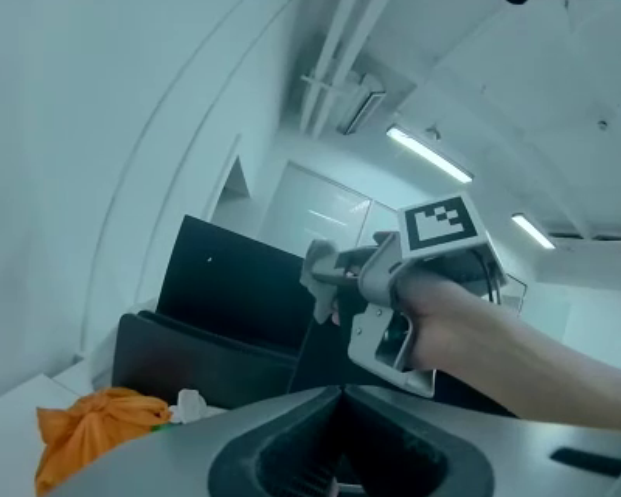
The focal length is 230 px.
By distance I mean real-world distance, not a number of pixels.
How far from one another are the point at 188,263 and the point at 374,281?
1.524 ft

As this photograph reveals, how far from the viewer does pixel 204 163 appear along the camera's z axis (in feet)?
3.814

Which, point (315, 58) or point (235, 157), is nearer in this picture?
point (235, 157)

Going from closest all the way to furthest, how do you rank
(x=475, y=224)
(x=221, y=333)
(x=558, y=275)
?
(x=475, y=224)
(x=221, y=333)
(x=558, y=275)

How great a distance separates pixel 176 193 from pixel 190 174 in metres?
0.130

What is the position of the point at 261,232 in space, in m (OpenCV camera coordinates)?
(-0.578, -0.196, 2.788)

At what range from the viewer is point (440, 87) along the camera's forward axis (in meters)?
2.077

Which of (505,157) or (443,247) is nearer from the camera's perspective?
(443,247)

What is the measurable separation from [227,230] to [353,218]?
2591 mm

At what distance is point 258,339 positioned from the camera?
54.1 centimetres

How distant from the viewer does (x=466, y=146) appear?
2.902 meters

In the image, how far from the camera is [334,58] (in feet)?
5.849

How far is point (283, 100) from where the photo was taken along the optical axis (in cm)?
240.9

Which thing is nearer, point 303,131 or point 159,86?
point 159,86

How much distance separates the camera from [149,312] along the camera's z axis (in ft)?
1.388

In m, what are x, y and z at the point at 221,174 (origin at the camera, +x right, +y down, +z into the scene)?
(-0.574, -0.476, 1.472)

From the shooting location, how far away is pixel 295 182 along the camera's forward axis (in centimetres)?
289.3

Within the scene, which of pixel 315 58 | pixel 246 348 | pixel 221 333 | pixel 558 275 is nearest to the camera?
pixel 246 348

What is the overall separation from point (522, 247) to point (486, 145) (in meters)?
2.394

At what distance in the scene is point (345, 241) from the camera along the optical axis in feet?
9.699

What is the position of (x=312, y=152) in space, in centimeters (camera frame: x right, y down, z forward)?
(1.4, -122.1, 293.5)

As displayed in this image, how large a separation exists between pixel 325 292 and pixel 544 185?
3.962m

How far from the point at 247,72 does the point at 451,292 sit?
1480 mm
